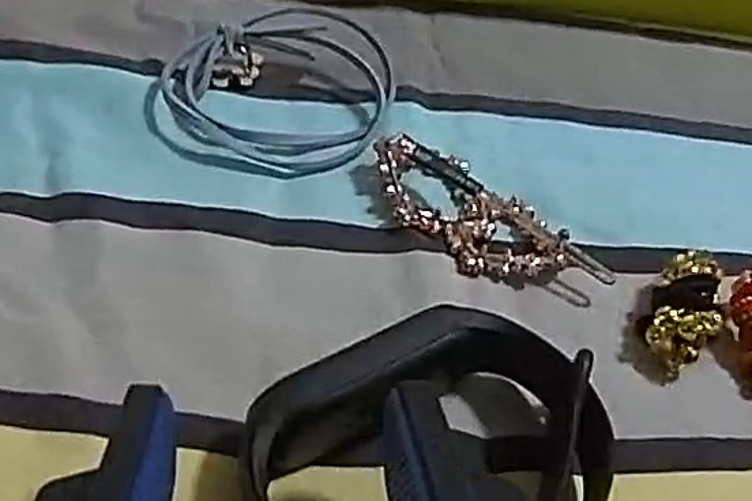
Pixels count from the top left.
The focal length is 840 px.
Of the black wristband and the rhinestone hair clip, how many sit further right in the photo than the rhinestone hair clip: one or none? Answer: none
Answer false or true: the rhinestone hair clip is to the right of the black wristband. Answer: true
Using screen coordinates where y increases downward, is the dy needed to move a cursor from the black wristband to the rhinestone hair clip positive or negative? Answer: negative
Which is safer from a crop that removes the top part of the photo, the black wristband or the rhinestone hair clip? Answer: the black wristband
